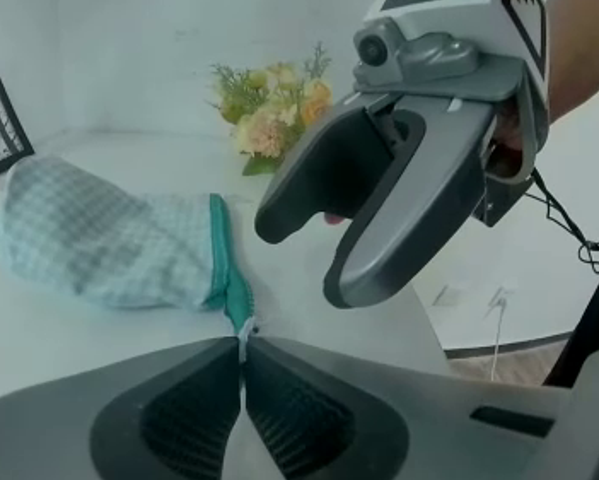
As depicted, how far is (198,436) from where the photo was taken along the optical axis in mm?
76

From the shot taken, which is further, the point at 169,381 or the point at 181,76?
the point at 181,76

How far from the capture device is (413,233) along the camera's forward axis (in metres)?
0.080

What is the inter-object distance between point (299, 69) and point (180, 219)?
263mm

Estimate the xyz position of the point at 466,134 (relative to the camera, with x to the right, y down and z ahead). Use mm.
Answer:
(63, -37, 85)

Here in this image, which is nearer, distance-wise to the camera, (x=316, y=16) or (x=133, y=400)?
(x=133, y=400)

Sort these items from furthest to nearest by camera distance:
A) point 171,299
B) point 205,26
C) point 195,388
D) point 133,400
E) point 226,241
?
point 205,26
point 226,241
point 171,299
point 195,388
point 133,400

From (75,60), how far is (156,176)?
412mm

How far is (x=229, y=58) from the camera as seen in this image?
0.397 meters

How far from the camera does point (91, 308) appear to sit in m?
0.134

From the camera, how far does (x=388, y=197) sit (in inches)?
3.72

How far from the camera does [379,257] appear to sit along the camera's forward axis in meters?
0.082

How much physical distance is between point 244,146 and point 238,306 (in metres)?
0.251

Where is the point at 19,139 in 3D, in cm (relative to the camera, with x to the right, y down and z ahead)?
(-46.3, -16.0, 25.5)

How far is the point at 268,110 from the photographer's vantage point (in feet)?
0.965

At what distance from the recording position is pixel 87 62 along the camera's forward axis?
0.349m

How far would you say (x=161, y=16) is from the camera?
32.9 cm

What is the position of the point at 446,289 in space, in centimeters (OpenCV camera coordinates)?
(47.5, 16.4, 80.6)

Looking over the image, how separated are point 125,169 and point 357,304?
1.184 feet

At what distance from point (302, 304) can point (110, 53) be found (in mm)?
591

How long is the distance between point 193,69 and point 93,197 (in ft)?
1.273

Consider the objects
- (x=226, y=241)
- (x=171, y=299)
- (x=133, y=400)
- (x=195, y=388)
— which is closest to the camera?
(x=133, y=400)

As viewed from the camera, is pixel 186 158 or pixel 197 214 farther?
pixel 186 158
